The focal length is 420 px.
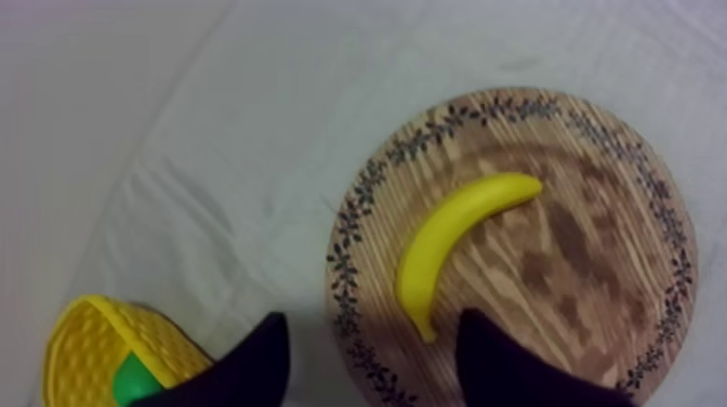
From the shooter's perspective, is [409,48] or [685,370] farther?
[409,48]

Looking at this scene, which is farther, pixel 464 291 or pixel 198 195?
pixel 198 195

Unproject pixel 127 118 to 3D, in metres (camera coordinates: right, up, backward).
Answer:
(-0.261, 0.098, -0.403)

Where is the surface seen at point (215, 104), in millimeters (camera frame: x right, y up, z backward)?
(-175, 122, -467)

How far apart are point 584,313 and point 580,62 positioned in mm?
231

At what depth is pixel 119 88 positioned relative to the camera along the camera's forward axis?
37.7 cm

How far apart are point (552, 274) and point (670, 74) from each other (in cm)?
23.3

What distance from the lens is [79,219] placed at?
405 millimetres

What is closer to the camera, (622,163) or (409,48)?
(622,163)

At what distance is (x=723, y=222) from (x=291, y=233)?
0.426 meters

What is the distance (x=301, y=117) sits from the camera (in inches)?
16.84

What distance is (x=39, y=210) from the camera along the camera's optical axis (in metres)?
0.354

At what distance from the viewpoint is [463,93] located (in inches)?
14.88

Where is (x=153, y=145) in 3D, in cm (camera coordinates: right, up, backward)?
(-24.6, 7.2, -44.4)

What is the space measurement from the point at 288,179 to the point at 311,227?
0.057 metres

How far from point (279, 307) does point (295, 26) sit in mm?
314

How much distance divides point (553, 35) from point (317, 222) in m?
0.298

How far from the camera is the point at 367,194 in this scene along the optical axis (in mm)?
386

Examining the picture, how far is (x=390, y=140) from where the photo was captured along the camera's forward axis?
38.4 cm

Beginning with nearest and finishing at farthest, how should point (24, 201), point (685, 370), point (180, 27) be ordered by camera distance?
1. point (685, 370)
2. point (24, 201)
3. point (180, 27)

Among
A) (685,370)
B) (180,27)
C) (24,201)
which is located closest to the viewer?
(685,370)

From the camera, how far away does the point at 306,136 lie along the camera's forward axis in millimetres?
422

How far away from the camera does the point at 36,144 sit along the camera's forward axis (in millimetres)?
322
